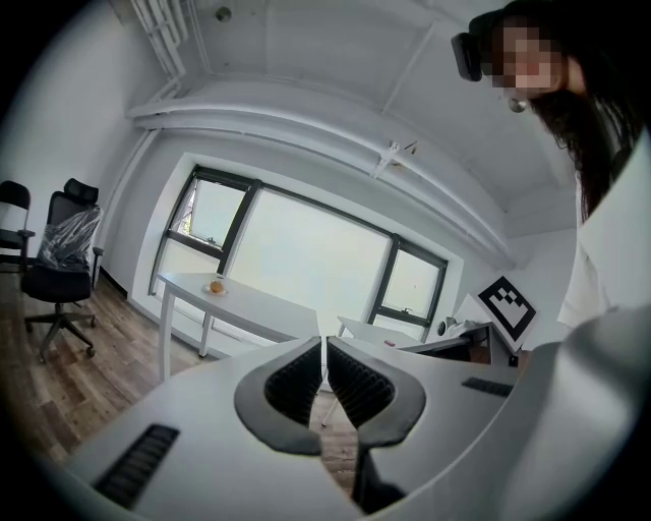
The estimated depth of the surface at (380, 206) from the camera is 1.42 m.
Between the surface at (331, 209) and the surface at (369, 174), the lens is nearest to the surface at (369, 174).
Measured from the camera, the surface at (289, 188) is 1.53 m away.
The surface at (278, 214) sits 1.60 m from the camera.
The estimated distance from the surface at (278, 214) to the surface at (465, 278) is 2.41 m.
The distance from the surface at (380, 206) to the surface at (369, 174) is 0.33 m.
